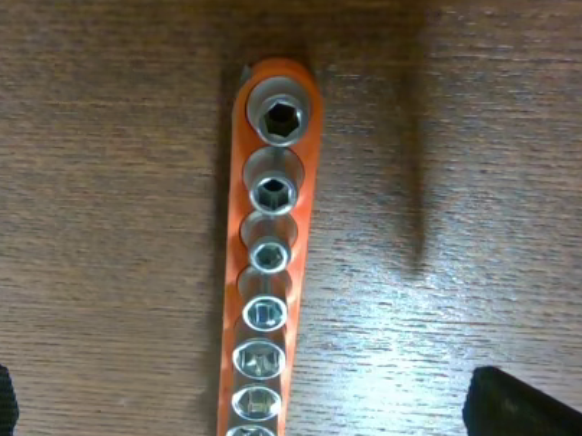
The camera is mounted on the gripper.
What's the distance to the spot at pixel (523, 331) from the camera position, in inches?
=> Approximately 4.9 inches.
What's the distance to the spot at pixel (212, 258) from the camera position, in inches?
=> Approximately 4.4 inches.
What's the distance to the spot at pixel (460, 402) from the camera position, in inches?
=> Approximately 5.3 inches.
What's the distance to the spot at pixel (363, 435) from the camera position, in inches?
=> Approximately 5.5 inches.
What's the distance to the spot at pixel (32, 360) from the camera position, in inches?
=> Approximately 4.9 inches.
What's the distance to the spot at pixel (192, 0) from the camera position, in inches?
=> Approximately 3.4 inches.
